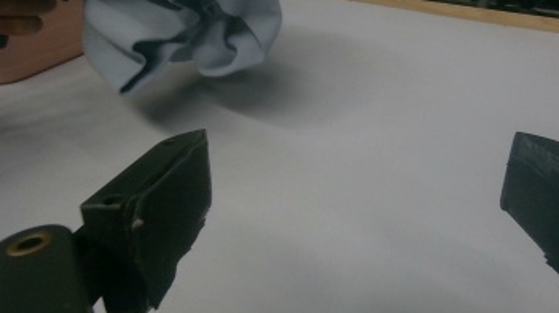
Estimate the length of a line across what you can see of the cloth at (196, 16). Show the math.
Real span ≈ 13.2 cm
Edge pixels: (85, 16), (281, 16)
Span in the image = 281 - 85 = 196 px
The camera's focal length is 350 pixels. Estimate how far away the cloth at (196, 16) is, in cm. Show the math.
Depth = focal length × real span / span in the image = 350 × 13.2 / 196 = 23.6 cm
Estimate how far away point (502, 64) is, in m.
0.327
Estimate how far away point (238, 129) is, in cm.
27.5
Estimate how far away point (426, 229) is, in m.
0.195
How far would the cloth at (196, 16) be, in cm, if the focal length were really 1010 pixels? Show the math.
Depth = focal length × real span / span in the image = 1010 × 13.2 / 196 = 68.0 cm
